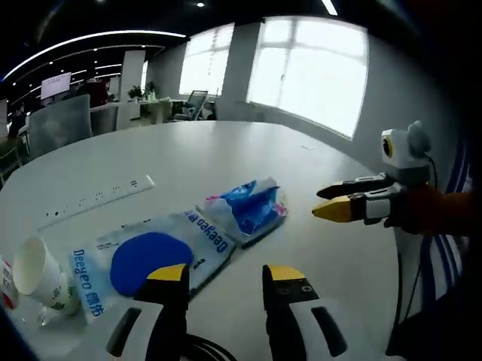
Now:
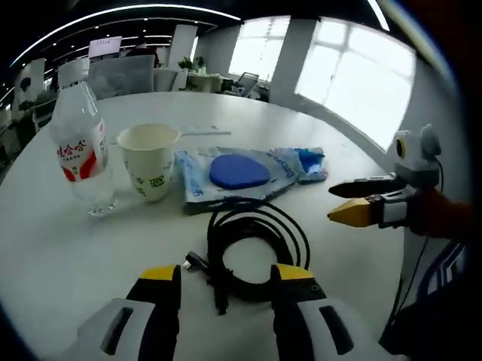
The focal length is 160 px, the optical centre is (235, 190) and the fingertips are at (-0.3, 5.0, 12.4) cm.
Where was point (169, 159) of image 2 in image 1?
[57, 284]
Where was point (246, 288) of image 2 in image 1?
out of view
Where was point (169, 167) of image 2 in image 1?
[58, 292]
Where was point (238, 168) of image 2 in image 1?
[146, 257]
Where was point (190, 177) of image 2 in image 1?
[85, 293]
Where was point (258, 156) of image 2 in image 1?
[176, 225]
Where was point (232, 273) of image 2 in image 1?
out of view
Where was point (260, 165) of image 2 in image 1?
[178, 241]
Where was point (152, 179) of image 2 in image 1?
[53, 306]
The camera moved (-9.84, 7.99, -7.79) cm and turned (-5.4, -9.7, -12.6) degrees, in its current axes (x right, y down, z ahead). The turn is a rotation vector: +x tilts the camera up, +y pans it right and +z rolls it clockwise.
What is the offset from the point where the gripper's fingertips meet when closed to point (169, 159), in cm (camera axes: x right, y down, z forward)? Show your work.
Match in image 1: (57, 284)
Lens distortion: too large to triangulate
Depth by eye ≈ 16.7 cm
Right of the camera ≈ -7.5 cm
Down from the camera ≈ -3.5 cm
Offset = (right, down, depth) - fingertips = (-7.5, -3.5, 16.7) - (-0.3, 5.0, 12.4) = (-7.2, -8.5, 4.3) cm
Would the fingertips close on that exact spot? no
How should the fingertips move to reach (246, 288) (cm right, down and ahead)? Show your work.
Match in image 1: out of view, so can't triangulate
Depth by eye ≈ 13.5 cm
Right of the camera ≈ 1.1 cm
Down from the camera ≈ 9.6 cm
Offset = (right, down, depth) - fingertips = (1.1, 9.6, 13.5) - (-0.3, 5.0, 12.4) = (1.4, 4.6, 1.1) cm
Would the fingertips close on that exact spot? no
